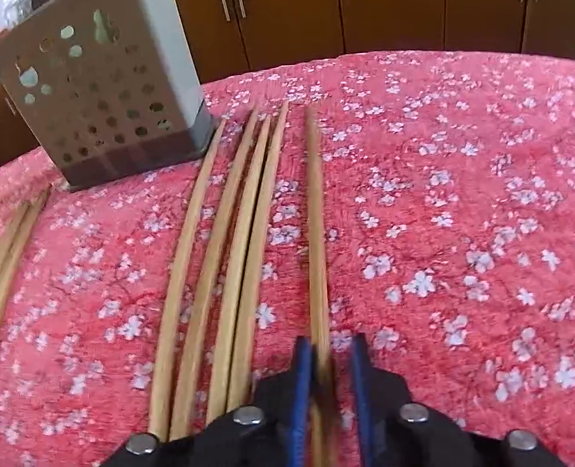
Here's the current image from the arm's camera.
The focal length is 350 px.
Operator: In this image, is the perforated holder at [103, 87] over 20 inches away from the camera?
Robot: No
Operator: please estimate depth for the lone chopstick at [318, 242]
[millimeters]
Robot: 159 millimeters
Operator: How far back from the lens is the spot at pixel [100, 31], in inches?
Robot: 6.2 inches
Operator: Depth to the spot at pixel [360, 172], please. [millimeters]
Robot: 192 millimeters
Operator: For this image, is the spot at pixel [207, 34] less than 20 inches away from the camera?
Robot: No
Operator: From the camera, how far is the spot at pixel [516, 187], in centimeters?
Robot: 16.2 centimeters
